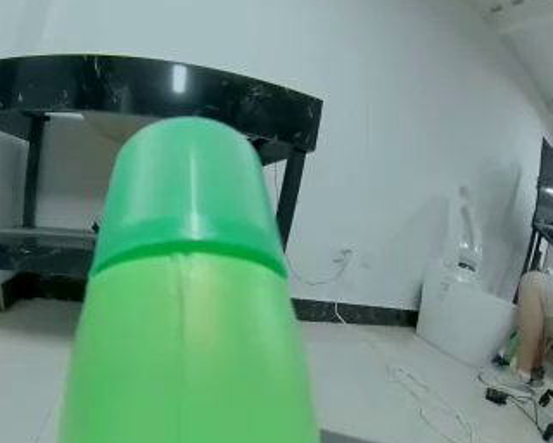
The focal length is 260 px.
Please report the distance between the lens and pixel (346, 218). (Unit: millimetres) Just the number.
1444
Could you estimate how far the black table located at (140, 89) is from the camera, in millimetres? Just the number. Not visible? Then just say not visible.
567
